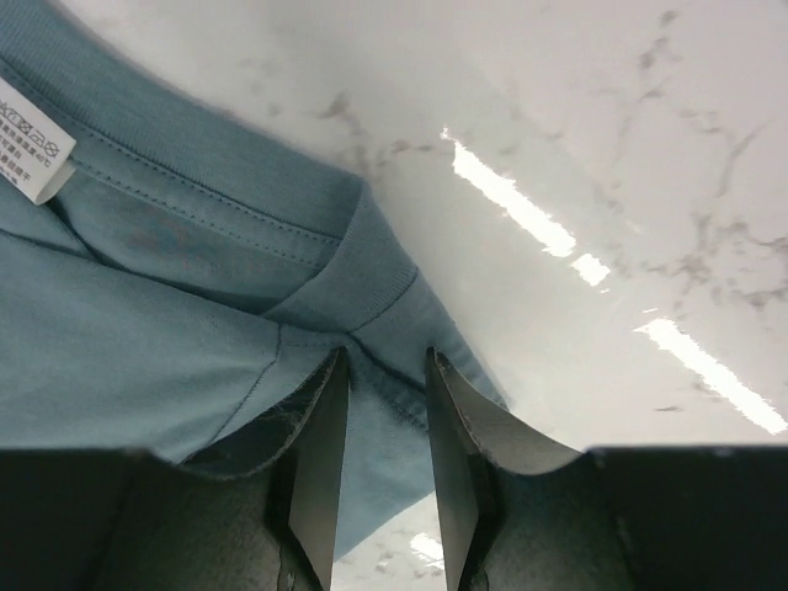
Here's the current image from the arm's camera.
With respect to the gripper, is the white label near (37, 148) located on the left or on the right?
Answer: Left
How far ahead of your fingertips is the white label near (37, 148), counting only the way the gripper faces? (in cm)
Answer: About 3 centimetres
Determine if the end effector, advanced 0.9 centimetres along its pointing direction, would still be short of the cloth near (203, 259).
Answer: Yes
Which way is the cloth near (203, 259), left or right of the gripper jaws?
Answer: Left
